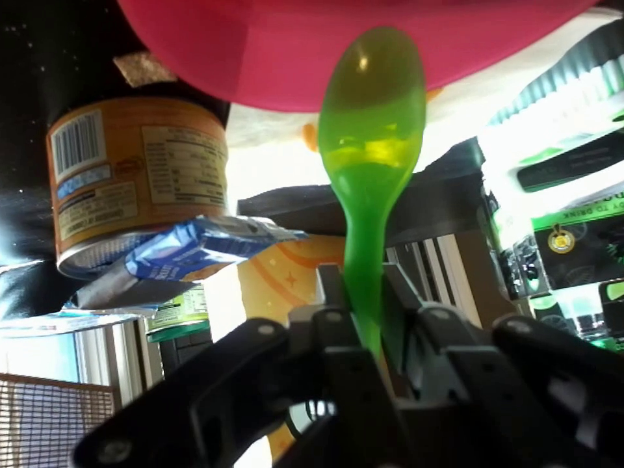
Which is further into the scene, the short metal can at 138,175 or the small oval-ended green spoon at 372,117? Answer: the short metal can
Identify the one closer to the camera: the surface at 466,187 or the crinkled blue foil packet at 195,250. Answer: the crinkled blue foil packet at 195,250
What distance is the surface at 13,409 from the camera at? Answer: 116.3 cm
depth of the surface at 75,403 Answer: 134.1 cm
Along the viewing direction, how far away is the small round pink plastic bowl at 246,52? Answer: 18.3 cm
Seen from the camera, which is farther off, the surface at 622,335 or the surface at 342,388? Answer: the surface at 622,335
depth of the surface at 113,268 Answer: 21.0 cm
please estimate depth for the surface at 280,180 Answer: 31.9 cm
